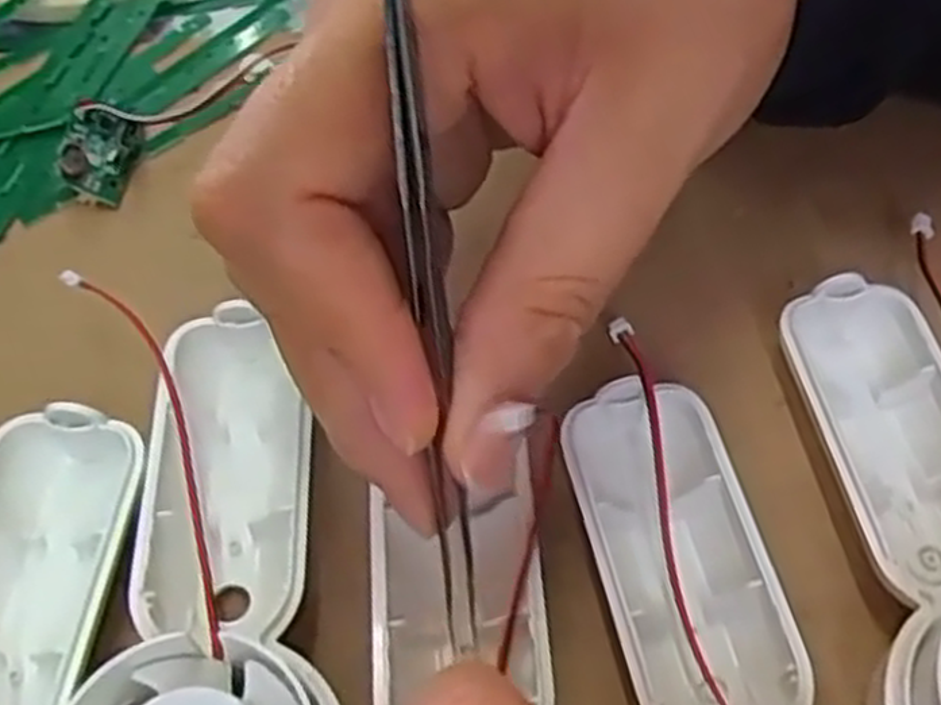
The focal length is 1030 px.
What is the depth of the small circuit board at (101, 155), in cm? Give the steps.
Edges: (119, 109), (83, 203)
Actual size ≈ 2.4 cm
Size in the image = √((119 − 83)² + (203 − 109)²) = 101 px
Depth = focal length × actual size ÷ size in the image = 1030 × 2.4 ÷ 101 = 24.5 cm
